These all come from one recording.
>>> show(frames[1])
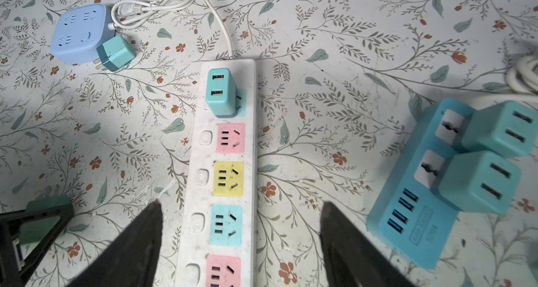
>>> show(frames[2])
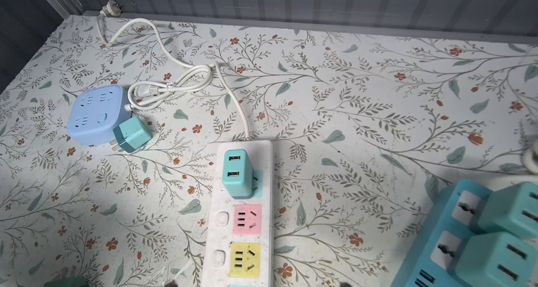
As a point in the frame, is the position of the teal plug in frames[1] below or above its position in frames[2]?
above
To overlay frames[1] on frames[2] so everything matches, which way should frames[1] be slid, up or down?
down
